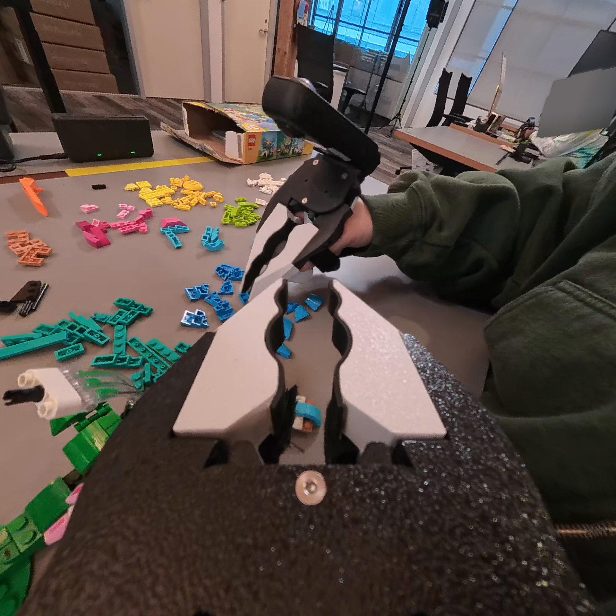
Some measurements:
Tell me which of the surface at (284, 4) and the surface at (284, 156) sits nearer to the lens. For the surface at (284, 4) versus the surface at (284, 156), closer to the camera is the surface at (284, 156).
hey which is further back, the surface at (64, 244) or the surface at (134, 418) Of the surface at (64, 244) and the surface at (134, 418), the more distant from the viewpoint is the surface at (64, 244).
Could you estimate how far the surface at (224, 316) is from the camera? The distance between the lens and the surface at (224, 316) is 253 millimetres.
